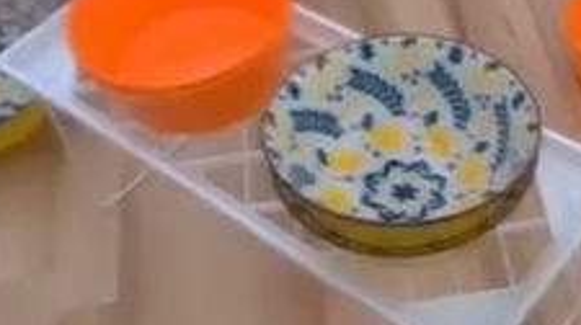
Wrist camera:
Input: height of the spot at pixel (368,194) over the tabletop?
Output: 17.1 centimetres
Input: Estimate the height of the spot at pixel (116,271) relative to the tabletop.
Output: 0.0 centimetres
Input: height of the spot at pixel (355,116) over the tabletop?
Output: 18.5 centimetres
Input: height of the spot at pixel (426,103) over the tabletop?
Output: 18.5 centimetres
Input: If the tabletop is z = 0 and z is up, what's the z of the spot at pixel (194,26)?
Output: 15.8 centimetres
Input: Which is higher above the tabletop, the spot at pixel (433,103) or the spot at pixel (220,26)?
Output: The spot at pixel (433,103)
